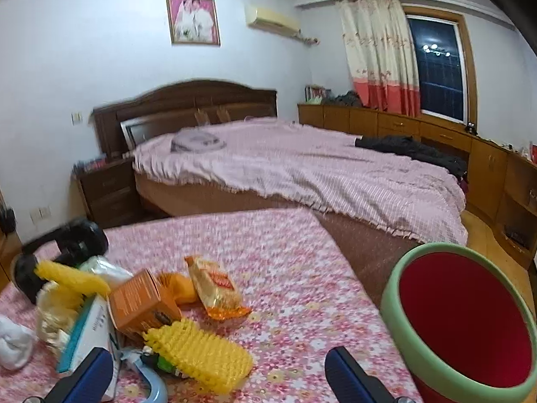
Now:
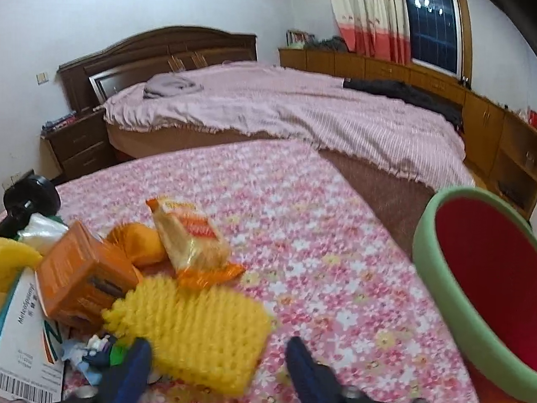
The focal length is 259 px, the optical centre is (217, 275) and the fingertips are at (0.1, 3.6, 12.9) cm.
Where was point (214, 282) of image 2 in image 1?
[230, 317]
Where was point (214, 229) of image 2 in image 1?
[232, 282]
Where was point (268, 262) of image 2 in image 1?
[268, 307]
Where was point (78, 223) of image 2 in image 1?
[144, 270]
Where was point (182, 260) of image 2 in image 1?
[209, 301]
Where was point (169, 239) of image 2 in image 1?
[200, 287]
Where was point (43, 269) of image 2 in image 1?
[115, 297]
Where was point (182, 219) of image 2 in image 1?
[210, 274]
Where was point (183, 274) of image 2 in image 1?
[210, 310]
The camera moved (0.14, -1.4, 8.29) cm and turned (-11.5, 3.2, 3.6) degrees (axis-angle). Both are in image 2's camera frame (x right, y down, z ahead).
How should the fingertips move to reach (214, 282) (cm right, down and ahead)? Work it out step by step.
Same point in image 1: (230, 317)
Lens distortion: small
Without the rotation = (230, 317) rotated by (11.5, -3.2, -3.6) degrees = (216, 264)
Parallax in y = 264 - 282 = -18 px
Pixels from centre = 264 - 275 = -11 px
Depth = (focal length * move down - pixels from centre * move ahead) / parallax = (259 * (-1.4) - (-11) * 8.29) / (-18) = (-362.6 - (-91.19)) / (-18) = -271.41 / (-18) = 15.1 cm
Right of the camera = (x - centre x) * depth / focal length = (214 - 217) * 15.1 / 259 = -0.2 cm
Down from the camera = (y - centre y) * depth / focal length = (282 - 275) * 15.1 / 259 = 0.4 cm
From the fingertips = (right, down, depth) - fingertips = (-0.2, 0.4, 15.1) - (0.1, 3.6, 12.9) = (-0.3, -3.2, 2.2) cm
Is that point where the fingertips would close? no
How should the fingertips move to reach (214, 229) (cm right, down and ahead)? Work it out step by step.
Same point in image 1: (232, 282)
Lens distortion: small
Without the rotation = (232, 282) rotated by (11.5, -3.2, -3.6) degrees = (216, 229)
Parallax in x = 216 - 214 = 2 px, too small to triangulate
Depth: about 17.7 cm
Right of the camera = (x - centre x) * depth / focal length = (214 - 217) * 17.7 / 259 = -0.2 cm
Down from the camera = (y - centre y) * depth / focal length = (229 - 275) * 17.7 / 259 = -3.1 cm
From the fingertips = (right, down, depth) - fingertips = (-0.2, -3.1, 17.7) - (0.1, 3.6, 12.9) = (-0.3, -6.7, 4.8) cm
Is that point where the fingertips would close? no
